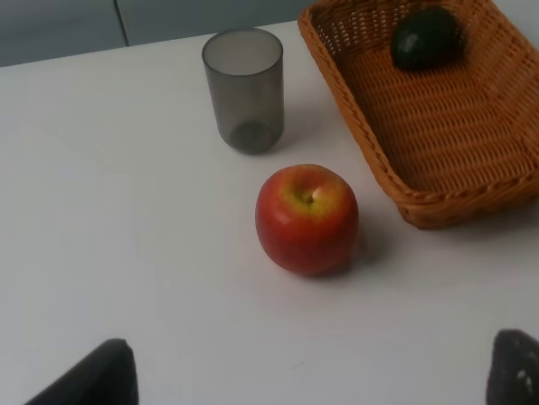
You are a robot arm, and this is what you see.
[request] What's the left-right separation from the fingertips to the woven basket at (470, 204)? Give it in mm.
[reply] It's 123 mm right.
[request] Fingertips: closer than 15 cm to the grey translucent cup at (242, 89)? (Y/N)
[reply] N.
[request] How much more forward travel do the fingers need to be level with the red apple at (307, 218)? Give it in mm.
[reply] Still 244 mm.
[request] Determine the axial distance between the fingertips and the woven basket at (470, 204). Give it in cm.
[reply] Roughly 26 cm.
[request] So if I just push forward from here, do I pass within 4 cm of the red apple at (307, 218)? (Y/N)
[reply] N.
